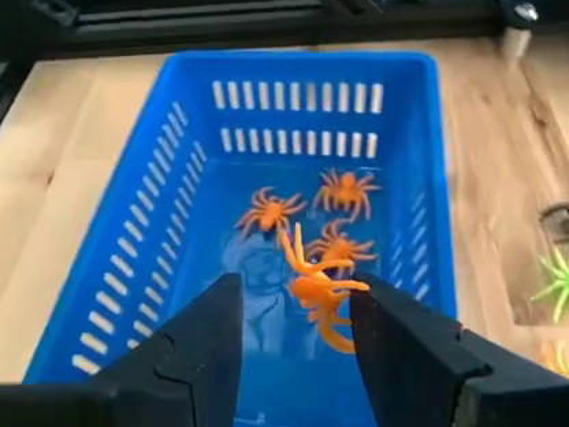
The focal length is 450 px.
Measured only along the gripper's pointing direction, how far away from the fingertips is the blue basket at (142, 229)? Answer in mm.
I'd say 61 mm.
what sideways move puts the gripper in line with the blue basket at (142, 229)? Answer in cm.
About 5.6 cm to the left, I think.
